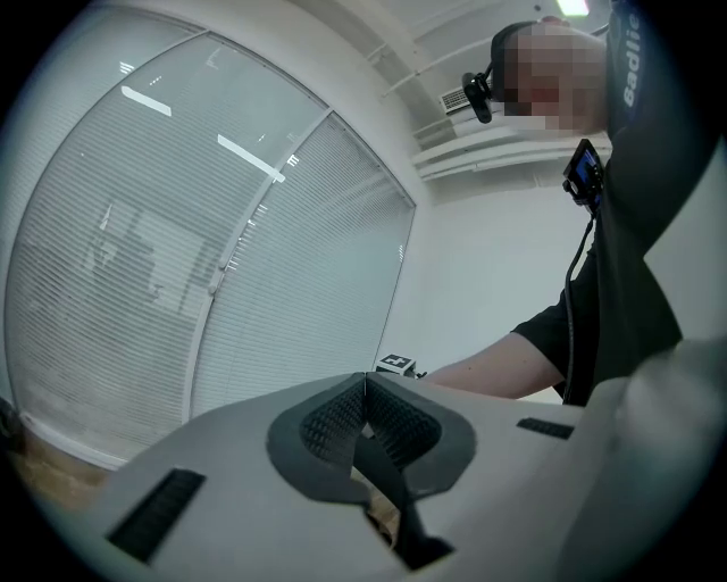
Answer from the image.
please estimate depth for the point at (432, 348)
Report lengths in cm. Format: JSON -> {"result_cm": 116.0}
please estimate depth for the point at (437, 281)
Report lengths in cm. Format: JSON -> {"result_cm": 133.0}
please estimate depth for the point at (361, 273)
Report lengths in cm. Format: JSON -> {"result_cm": 113.8}
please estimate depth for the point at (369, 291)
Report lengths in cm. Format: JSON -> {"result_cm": 120.1}
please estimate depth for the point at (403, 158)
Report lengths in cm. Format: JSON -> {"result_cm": 138.4}
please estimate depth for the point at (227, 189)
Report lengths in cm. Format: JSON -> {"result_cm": 56.2}
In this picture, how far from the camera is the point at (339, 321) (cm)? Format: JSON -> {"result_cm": 103.3}
